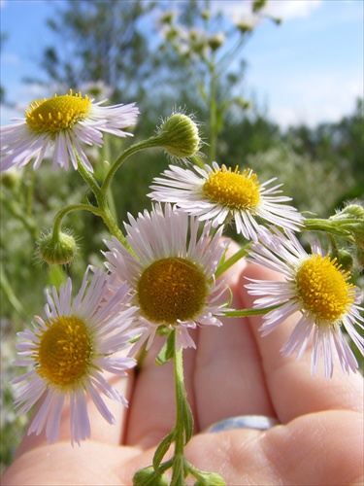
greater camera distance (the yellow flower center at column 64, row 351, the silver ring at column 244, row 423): silver ring
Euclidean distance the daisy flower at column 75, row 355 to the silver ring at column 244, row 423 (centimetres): 9
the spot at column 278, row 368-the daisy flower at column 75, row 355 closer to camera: daisy flower at column 75, row 355
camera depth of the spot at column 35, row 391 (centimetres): 14
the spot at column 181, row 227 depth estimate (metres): 0.14
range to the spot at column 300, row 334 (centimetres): 14
